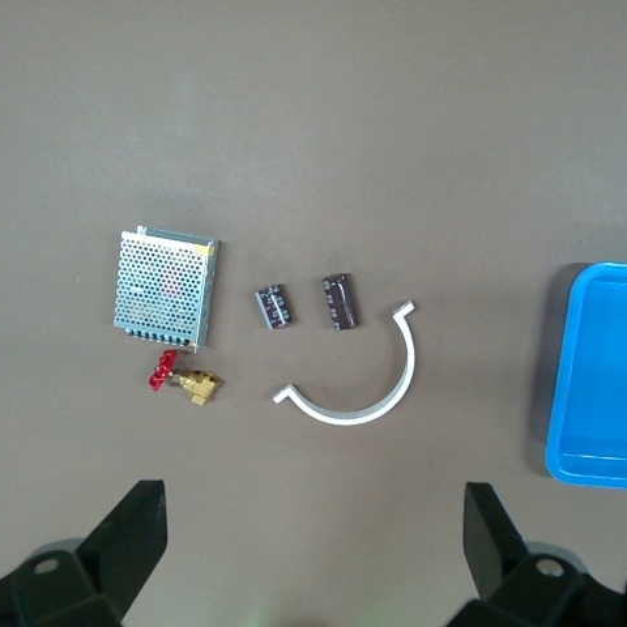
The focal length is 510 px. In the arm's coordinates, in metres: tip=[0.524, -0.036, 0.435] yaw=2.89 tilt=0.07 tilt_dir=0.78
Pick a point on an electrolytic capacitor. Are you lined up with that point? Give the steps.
Electrolytic capacitor: at (337, 286)
Where the gripper would land: (350, 320)
Gap right in the picture ≈ -0.014 m
Gap up in the picture ≈ 0.039 m
Picture right, in the arm's axes = (cos(yaw), sin(yaw)) = (cos(2.89), sin(2.89)) = (-0.969, 0.249)
Picture up, in the arm's axes = (-sin(yaw), cos(yaw)) = (-0.249, -0.969)
Move = gap right × picture right + gap up × picture up = -0.014 × (-0.969, 0.249) + 0.039 × (-0.249, -0.969) = (0.004, -0.041) m
New position = tip + move = (0.524, -0.036) + (0.004, -0.041) = (0.528, -0.077) m
Length of the move = √(0.004² + (-0.041)²) = 0.041 m
Lined up (within 0.02 m)? 0.041 ≥ 0.02, so no
